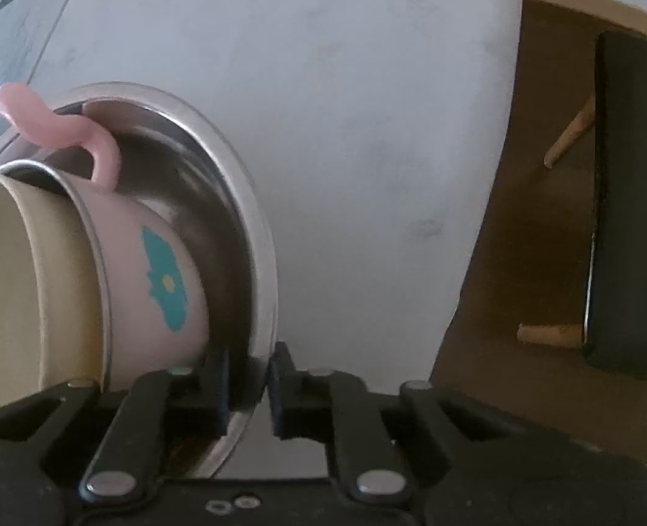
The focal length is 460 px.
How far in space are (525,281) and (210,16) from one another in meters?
0.837

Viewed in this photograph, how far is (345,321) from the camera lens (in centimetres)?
19.4

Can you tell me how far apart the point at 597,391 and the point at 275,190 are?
912mm

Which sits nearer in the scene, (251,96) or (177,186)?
(177,186)

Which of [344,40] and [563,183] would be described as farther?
[563,183]

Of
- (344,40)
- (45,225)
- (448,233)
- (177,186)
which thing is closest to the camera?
(45,225)

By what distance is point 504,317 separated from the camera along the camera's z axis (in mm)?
887

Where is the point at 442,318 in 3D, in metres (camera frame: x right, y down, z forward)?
(0.050, 0.023, 0.186)

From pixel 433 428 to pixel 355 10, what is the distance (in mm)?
210

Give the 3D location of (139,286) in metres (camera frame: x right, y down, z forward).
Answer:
(-0.050, 0.007, 0.118)

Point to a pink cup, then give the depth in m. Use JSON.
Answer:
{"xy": [148, 268], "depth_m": 0.125}

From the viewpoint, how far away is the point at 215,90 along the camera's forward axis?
0.222 metres

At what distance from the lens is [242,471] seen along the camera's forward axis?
0.621 ft

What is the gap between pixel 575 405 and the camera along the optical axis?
2.691ft

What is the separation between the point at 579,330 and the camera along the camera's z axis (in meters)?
0.577

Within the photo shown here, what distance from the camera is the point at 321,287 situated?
0.648 ft

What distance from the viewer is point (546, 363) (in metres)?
0.850

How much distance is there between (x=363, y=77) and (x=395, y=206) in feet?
0.215
